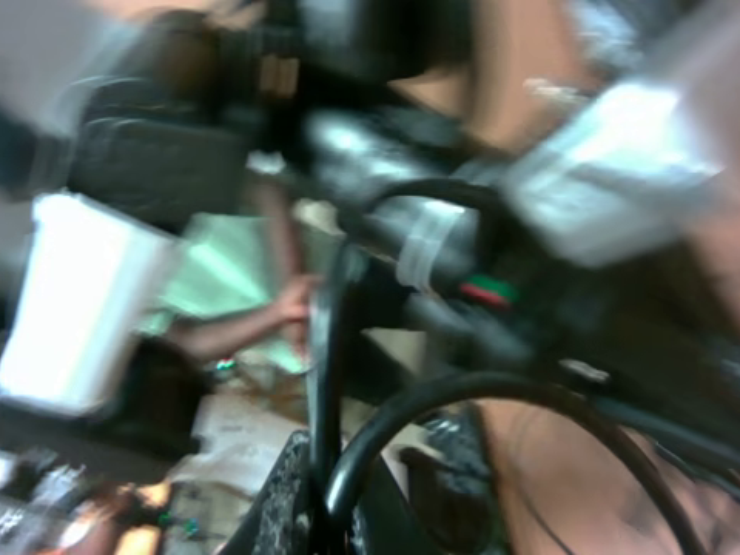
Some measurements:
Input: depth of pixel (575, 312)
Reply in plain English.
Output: The depth is 13.9cm.
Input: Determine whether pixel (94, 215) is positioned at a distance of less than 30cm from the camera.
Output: yes
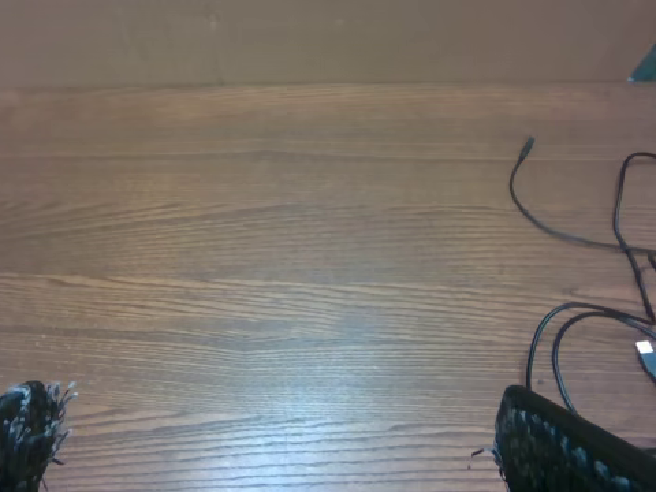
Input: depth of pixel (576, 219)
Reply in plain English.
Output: The depth is 61.8cm.
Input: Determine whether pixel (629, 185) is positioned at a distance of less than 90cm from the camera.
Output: yes
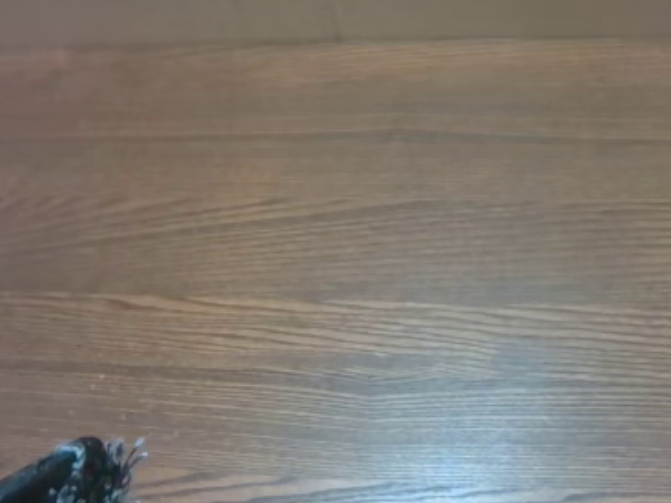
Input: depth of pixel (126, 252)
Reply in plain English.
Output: The depth is 65.3cm.
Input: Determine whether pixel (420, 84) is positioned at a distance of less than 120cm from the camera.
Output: yes
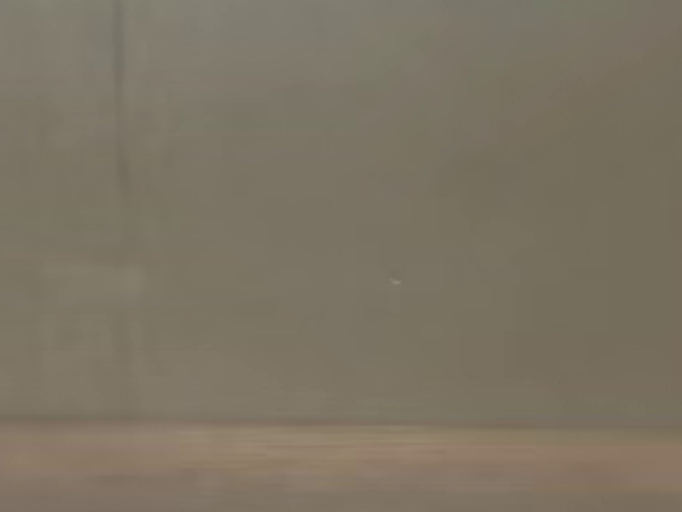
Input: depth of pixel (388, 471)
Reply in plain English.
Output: The depth is 61.9cm.
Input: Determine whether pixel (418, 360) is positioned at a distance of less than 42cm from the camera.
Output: no
